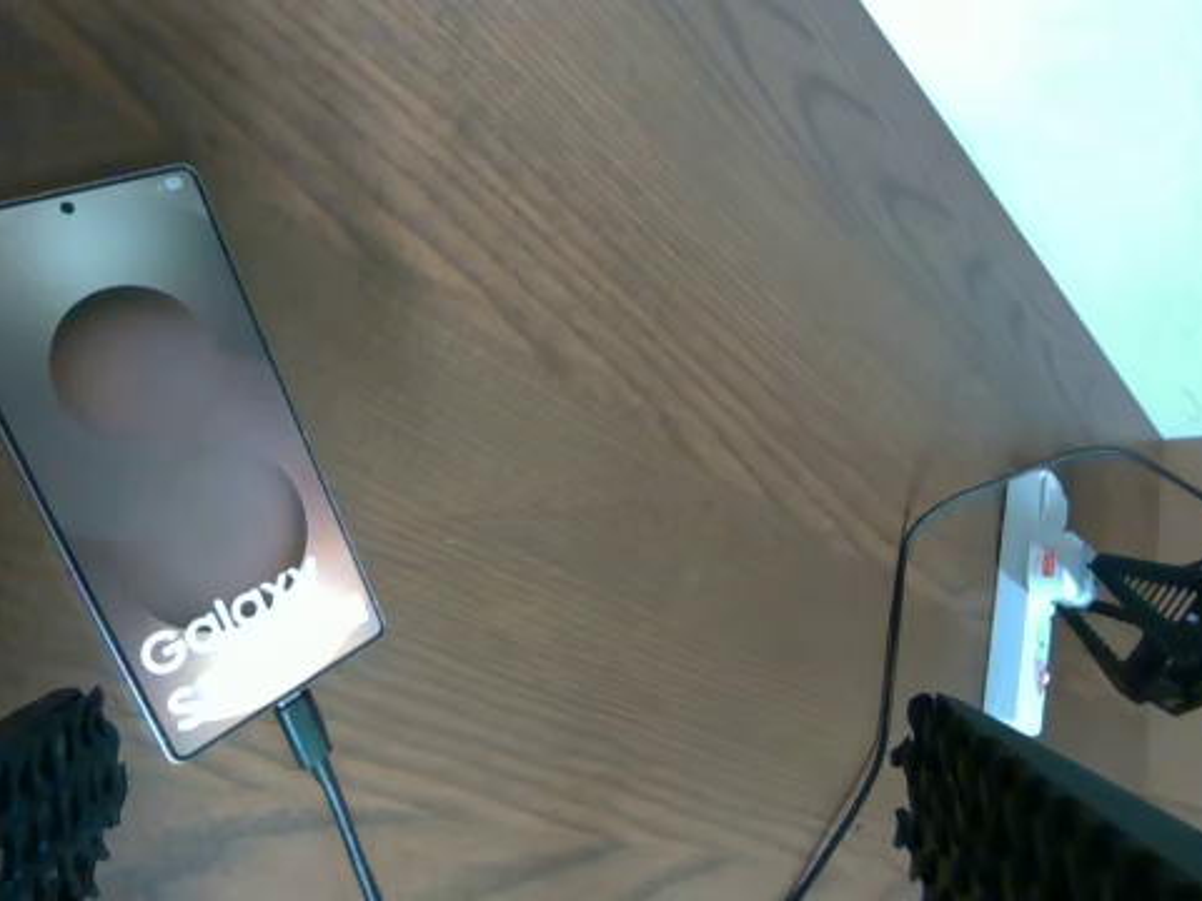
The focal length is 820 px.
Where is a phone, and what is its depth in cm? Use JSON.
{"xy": [81, 279], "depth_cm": 22.3}
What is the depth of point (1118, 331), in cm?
82.1
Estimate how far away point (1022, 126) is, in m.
0.610
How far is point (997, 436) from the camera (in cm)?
66.1
